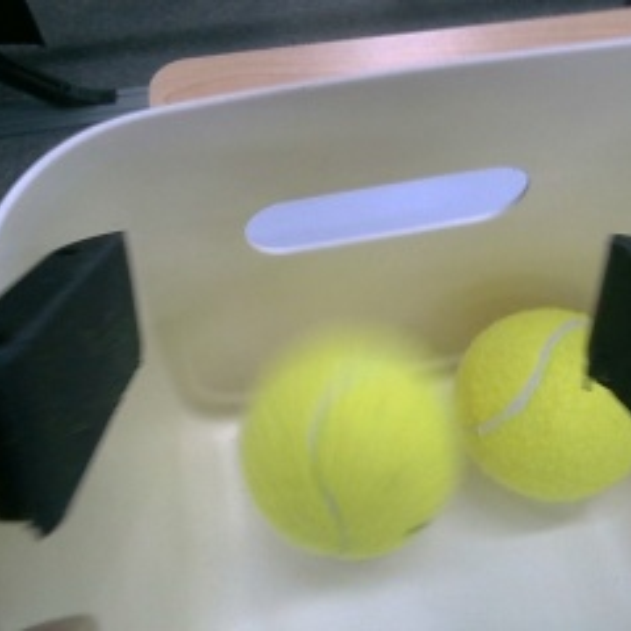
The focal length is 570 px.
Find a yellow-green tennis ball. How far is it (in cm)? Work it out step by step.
Position in the image: (556, 440)
Opposite edges: (497, 325), (584, 496)
Size in the image = sqrt((584 - 497)^2 + (496 - 325)^2) = 192 px
Real size: about 6.2 cm
Distance = focal length * real size / size in the image = 570 * 6.2 / 192 = 18.4 cm
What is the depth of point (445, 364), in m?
0.230
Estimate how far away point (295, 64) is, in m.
0.357
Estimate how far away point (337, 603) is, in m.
0.205
